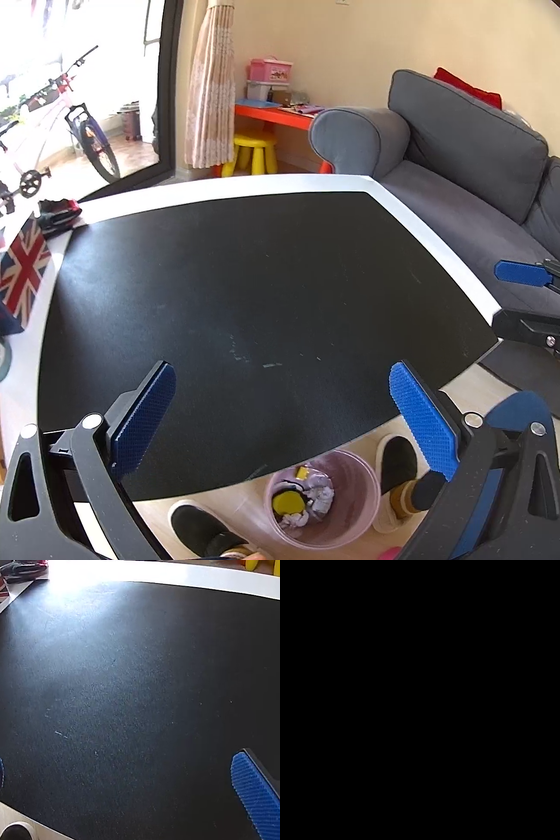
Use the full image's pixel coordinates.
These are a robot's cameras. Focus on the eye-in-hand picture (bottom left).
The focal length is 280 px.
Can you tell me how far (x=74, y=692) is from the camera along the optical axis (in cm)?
34.9

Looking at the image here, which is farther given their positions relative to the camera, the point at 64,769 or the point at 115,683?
the point at 115,683

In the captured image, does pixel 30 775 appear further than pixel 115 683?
No

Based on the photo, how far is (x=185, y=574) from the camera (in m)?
0.506

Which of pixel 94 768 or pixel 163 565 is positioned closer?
pixel 94 768

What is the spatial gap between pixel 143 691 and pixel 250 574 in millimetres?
359

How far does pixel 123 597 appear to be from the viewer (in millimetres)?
475

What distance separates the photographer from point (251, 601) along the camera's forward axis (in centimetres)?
43.3

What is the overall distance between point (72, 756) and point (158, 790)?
100 millimetres

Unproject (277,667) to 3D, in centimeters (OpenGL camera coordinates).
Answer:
(18.5, 4.0, -33.8)

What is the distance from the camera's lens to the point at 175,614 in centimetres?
42.6

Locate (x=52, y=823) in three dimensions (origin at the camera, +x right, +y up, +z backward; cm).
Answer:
(-8.3, -12.4, -24.6)

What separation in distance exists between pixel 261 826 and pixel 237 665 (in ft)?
0.945

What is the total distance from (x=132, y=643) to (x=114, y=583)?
192 mm

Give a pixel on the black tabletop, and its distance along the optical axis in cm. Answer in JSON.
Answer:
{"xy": [161, 678], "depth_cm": 34.9}

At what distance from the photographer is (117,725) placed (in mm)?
312

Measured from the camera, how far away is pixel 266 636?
37.5cm

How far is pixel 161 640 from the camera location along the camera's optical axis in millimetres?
390
